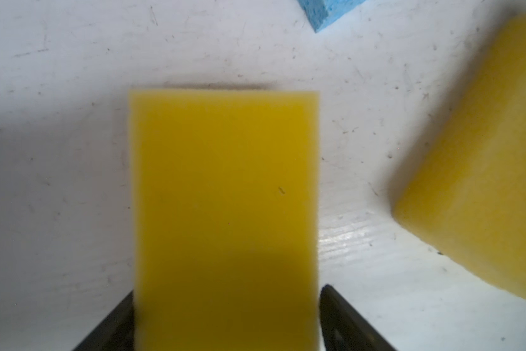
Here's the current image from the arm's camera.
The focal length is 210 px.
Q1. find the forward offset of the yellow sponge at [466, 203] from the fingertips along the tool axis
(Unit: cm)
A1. 0.8

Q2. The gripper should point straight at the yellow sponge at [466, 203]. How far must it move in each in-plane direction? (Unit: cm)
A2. 9.3 right and 4.0 up

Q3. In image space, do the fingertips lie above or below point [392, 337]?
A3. above

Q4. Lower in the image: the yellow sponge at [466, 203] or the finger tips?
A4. the finger tips

